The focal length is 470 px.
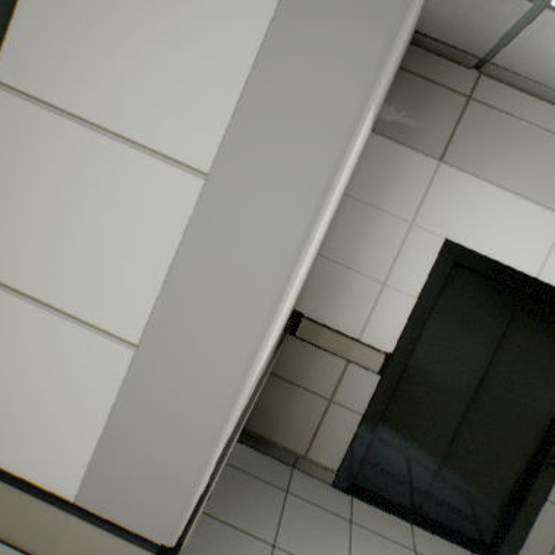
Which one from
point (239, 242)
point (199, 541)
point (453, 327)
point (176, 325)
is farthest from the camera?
point (453, 327)

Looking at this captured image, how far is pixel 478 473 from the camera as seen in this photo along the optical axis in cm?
378

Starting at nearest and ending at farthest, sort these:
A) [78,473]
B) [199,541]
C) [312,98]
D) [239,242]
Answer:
[312,98] < [239,242] < [78,473] < [199,541]

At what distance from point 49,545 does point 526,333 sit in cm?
324

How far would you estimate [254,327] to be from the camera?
4.10ft

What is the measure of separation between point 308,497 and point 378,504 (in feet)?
2.00

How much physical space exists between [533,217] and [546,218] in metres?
0.09

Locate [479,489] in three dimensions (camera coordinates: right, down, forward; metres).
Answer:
(1.62, 1.65, 3.81)

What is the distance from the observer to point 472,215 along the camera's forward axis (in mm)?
3263

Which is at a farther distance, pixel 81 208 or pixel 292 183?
pixel 81 208

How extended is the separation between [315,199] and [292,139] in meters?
0.16

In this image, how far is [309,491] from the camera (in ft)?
12.2

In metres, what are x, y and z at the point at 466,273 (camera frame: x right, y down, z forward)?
(1.45, -0.04, 3.46)

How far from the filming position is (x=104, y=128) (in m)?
1.24

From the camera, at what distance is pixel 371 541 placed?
11.4ft

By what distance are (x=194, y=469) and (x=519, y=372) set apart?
9.95 feet

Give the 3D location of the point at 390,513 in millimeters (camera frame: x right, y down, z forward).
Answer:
(897, 1780, 3822)

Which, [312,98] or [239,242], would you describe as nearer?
[312,98]

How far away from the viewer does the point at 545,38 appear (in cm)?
209

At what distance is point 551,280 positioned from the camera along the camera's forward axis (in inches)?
128

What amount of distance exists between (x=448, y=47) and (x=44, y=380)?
2.86 m

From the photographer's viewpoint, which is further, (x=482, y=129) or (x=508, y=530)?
(x=508, y=530)

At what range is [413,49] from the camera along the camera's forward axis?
122 inches
